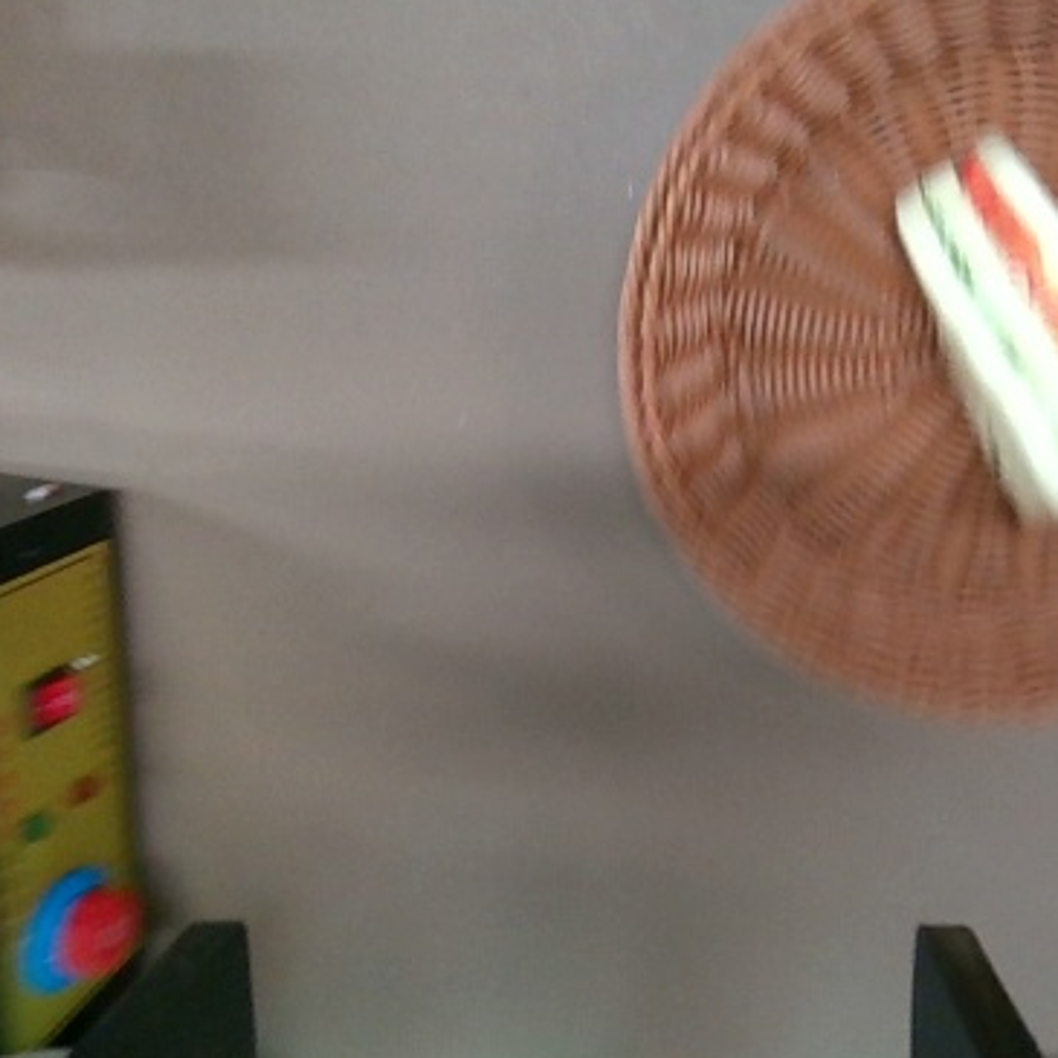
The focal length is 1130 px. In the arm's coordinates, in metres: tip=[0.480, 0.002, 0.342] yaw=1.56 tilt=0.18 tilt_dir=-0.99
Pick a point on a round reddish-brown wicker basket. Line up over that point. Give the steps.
Round reddish-brown wicker basket: at (813, 450)
Going straight down, the gripper lands at: (755, 503)
Gap right in the picture: about 0.024 m
Gap up in the picture: about 0.021 m
Picture right, in the arm's axes = (cos(yaw), sin(yaw)) = (cos(1.56), sin(1.56)) = (0.011, 1.000)
Picture up, in the arm's axes = (-sin(yaw), cos(yaw)) = (-1.000, 0.011)
Move = gap right * picture right + gap up * picture up = 0.024 * (0.011, 1.000) + 0.021 * (-1.000, 0.011) = (-0.021, 0.024) m
New position = tip + move = (0.480, 0.002) + (-0.021, 0.024) = (0.459, 0.026) m
Length of the move = sqrt((-0.021)^2 + 0.024^2) = 0.032 m
Lined up before the move (within 0.02 m)? 0.032 >= 0.02, so no
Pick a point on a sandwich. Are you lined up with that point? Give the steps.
Sandwich: at (1050, 334)
Going straight down, the gripper lands at: (755, 503)
Gap right in the picture: about 0.102 m
Gap up in the picture: about 0.073 m
Picture right, in the arm's axes = (cos(yaw), sin(yaw)) = (cos(1.56), sin(1.56)) = (0.011, 1.000)
Picture up, in the arm's axes = (-sin(yaw), cos(yaw)) = (-1.000, 0.011)
Move = gap right * picture right + gap up * picture up = 0.102 * (0.011, 1.000) + 0.073 * (-1.000, 0.011) = (-0.072, 0.103) m
New position = tip + move = (0.480, 0.002) + (-0.072, 0.103) = (0.408, 0.105) m
Length of the move = sqrt((-0.072)^2 + 0.103^2) = 0.126 m
Lined up (within 0.02 m)? 0.126 >= 0.02, so no
